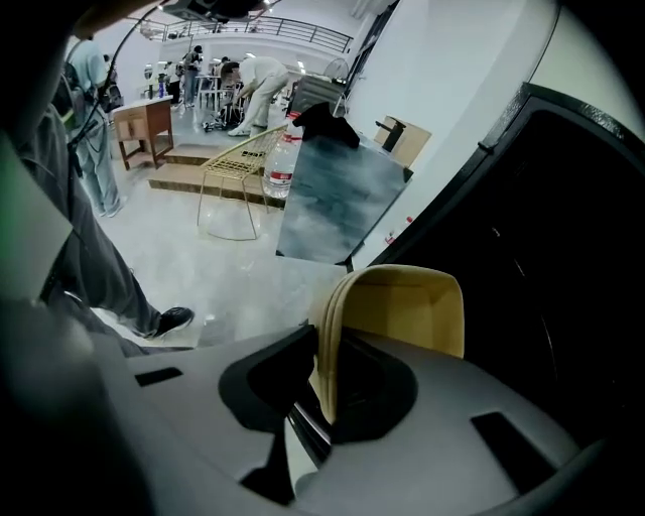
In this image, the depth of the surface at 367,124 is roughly 46.0 in.
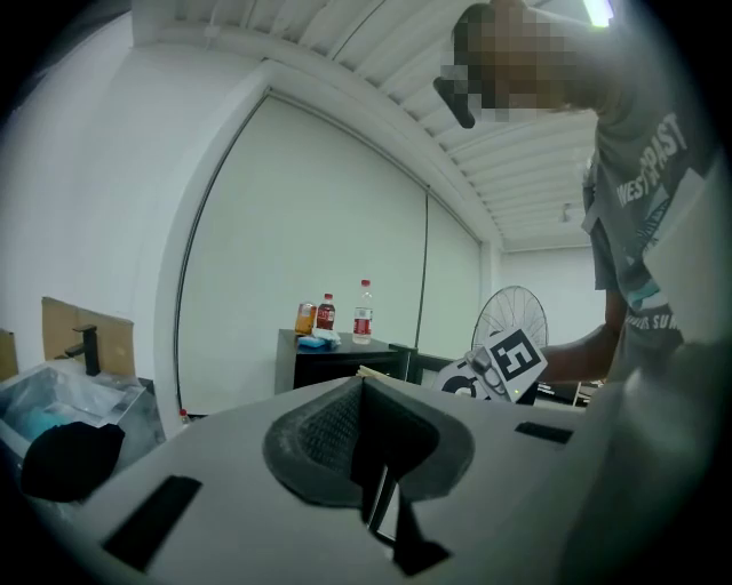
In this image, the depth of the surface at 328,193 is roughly 41.0 in.
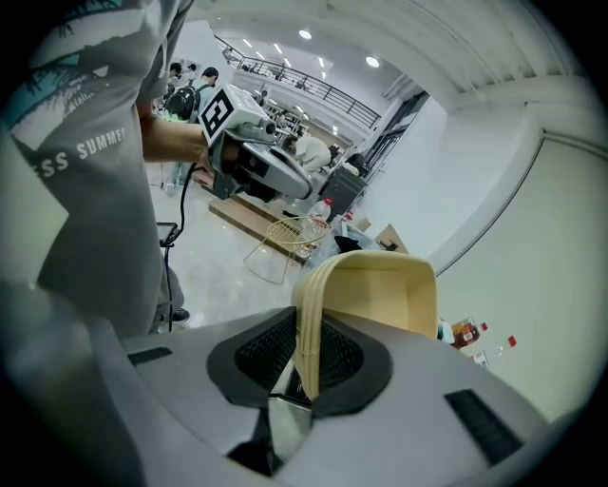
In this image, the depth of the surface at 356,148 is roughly 193.5 in.
